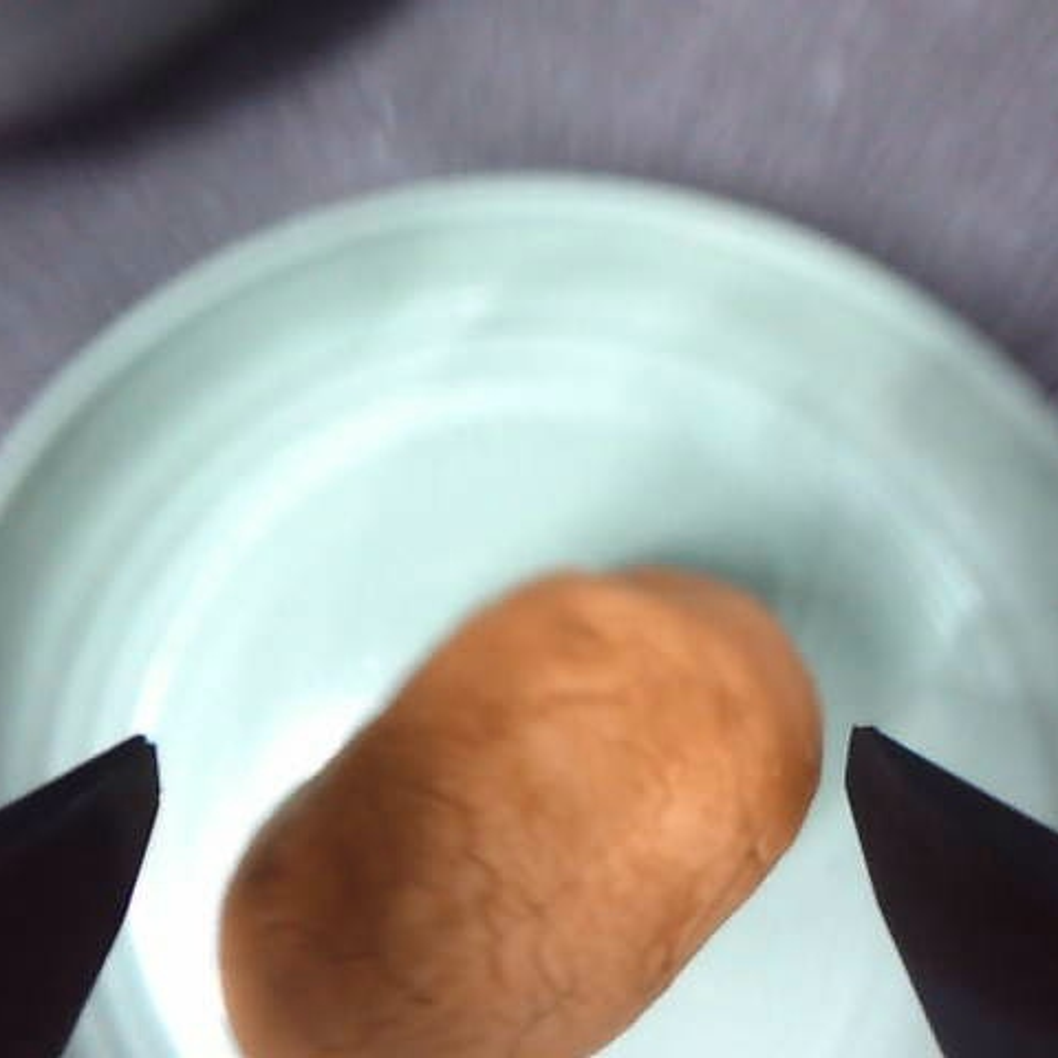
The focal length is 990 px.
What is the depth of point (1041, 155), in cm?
16.8
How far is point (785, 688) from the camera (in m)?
0.122
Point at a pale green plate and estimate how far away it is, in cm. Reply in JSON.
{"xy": [441, 355], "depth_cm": 16.8}
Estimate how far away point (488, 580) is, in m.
0.169
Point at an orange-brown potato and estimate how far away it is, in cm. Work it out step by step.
Location: (532, 827)
Edges: (380, 713), (664, 987)
Apparent size = √((664 - 380)² + (987 - 713)²) = 395 px
True size ≈ 4.7 cm
Distance from the camera = focal length × true size / apparent size = 990 × 4.7 / 395 = 11.8 cm
